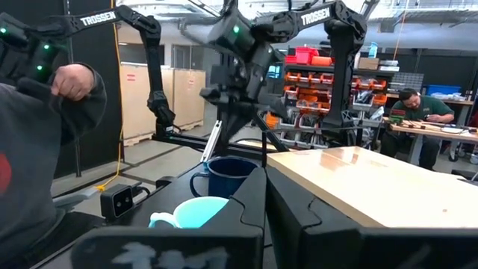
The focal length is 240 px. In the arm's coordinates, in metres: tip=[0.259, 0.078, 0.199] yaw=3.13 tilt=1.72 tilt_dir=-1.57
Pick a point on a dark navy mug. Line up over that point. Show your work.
Dark navy mug: pixel (228, 169)
Going straight down, the gripper lands: below the picture
Gap right in the picture ≈ -0.026 m
Gap up in the picture ≈ 0.354 m
Picture right, in the arm's axes = (cos(yaw), sin(yaw)) = (cos(3.13), sin(3.13)) = (-1.000, 0.012)
Picture up, in the arm's axes = (-sin(yaw), cos(yaw)) = (-0.012, -1.000)
Move = gap right × picture right + gap up × picture up = -0.026 × (-1.000, 0.012) + 0.354 × (-0.012, -1.000) = (0.022, -0.354) m
New position = tip + move = (0.259, 0.078) + (0.022, -0.354) = (0.281, -0.276) m
Distance to move = √(0.022² + (-0.354)²) = 0.355 m
Lined up already (within 0.02 m)? 0.355 ≥ 0.02, so no
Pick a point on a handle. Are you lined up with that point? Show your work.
Handle: pixel (202, 174)
Going straight down, the gripper lands: below the picture
Gap right in the picture ≈ -0.075 m
Gap up in the picture ≈ 0.336 m
Picture right, in the arm's axes = (cos(yaw), sin(yaw)) = (cos(3.13), sin(3.13)) = (-1.000, 0.012)
Picture up, in the arm's axes = (-sin(yaw), cos(yaw)) = (-0.012, -1.000)
Move = gap right × picture right + gap up × picture up = -0.075 × (-1.000, 0.012) + 0.336 × (-0.012, -1.000) = (0.071, -0.337) m
New position = tip + move = (0.259, 0.078) + (0.071, -0.337) = (0.330, -0.259) m
Distance to move = √(0.071² + (-0.337)²) = 0.344 m
Lined up (within 0.02 m)? 0.344 ≥ 0.02, so no
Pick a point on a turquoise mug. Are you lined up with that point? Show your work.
Turquoise mug: pixel (196, 210)
Going straight down, the gripper lands: below the picture
Gap right in the picture ≈ -0.058 m
Gap up in the picture ≈ 0.181 m
Picture right, in the arm's axes = (cos(yaw), sin(yaw)) = (cos(3.13), sin(3.13)) = (-1.000, 0.012)
Picture up, in the arm's axes = (-sin(yaw), cos(yaw)) = (-0.012, -1.000)
Move = gap right × picture right + gap up × picture up = -0.058 × (-1.000, 0.012) + 0.181 × (-0.012, -1.000) = (0.056, -0.182) m
New position = tip + move = (0.259, 0.078) + (0.056, -0.182) = (0.315, -0.104) m
Distance to move = √(0.056² + (-0.182)²) = 0.190 m
Lined up (within 0.02 m)? 0.190 ≥ 0.02, so no
